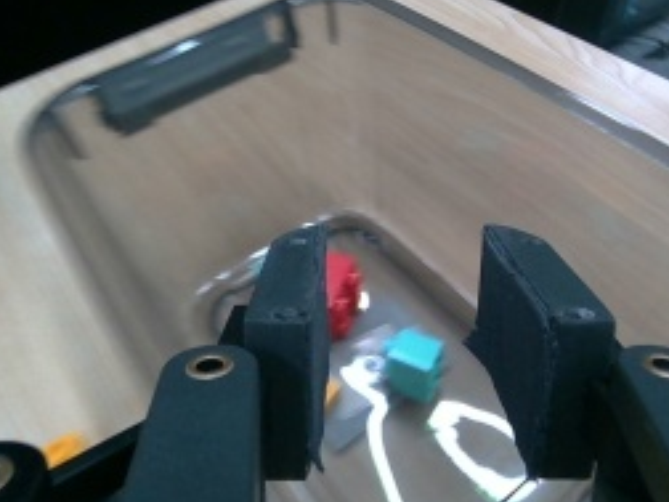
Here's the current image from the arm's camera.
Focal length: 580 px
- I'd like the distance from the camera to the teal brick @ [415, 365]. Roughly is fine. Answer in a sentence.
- I'd say 24 cm.
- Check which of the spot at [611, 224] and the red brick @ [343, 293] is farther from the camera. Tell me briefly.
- The red brick @ [343, 293], by depth.
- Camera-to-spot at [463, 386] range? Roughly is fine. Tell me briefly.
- Approximately 27 cm.
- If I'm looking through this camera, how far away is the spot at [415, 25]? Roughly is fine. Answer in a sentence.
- It's 24 cm away.
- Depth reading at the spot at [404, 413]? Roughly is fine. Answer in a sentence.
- It's 26 cm away.
